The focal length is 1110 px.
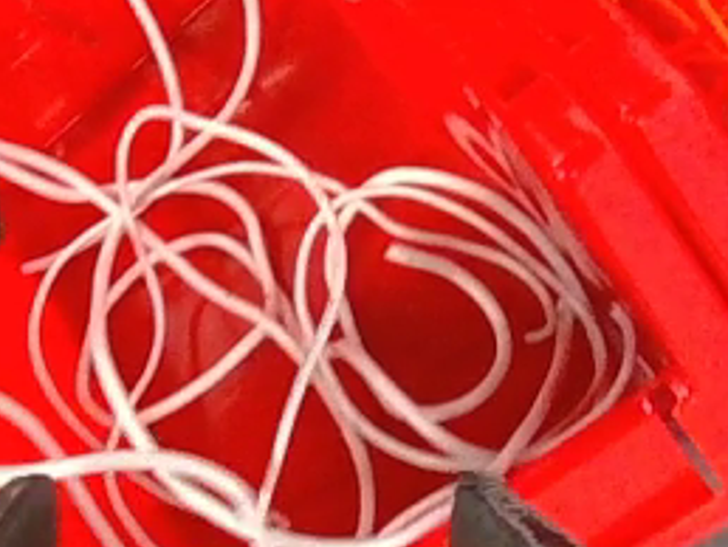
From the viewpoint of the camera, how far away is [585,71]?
146mm

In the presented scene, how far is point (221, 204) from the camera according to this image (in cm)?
24.4

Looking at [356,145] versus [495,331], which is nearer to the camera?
[495,331]

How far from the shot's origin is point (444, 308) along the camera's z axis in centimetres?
22.2

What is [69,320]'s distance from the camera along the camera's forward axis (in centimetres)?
24.6

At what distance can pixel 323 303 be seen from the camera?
0.747 feet

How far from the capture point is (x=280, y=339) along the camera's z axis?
0.223 meters

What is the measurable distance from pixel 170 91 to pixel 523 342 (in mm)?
100

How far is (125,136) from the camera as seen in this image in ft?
0.837

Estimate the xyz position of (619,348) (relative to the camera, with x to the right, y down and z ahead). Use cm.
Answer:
(4.5, 1.4, 20.0)

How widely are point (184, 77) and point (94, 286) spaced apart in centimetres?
5.3

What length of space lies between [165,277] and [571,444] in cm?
11.0

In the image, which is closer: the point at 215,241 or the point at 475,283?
the point at 475,283

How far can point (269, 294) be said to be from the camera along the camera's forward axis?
23.0 cm

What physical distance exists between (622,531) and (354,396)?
6.8cm

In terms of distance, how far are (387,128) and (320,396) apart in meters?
0.060

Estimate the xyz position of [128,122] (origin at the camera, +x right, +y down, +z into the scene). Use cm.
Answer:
(-5.5, -3.5, 25.6)

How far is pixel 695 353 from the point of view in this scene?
0.155 meters

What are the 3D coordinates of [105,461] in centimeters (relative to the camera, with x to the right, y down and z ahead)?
(-4.3, 3.1, 18.0)

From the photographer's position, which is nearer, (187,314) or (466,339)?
(466,339)

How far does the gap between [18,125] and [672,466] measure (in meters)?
0.165
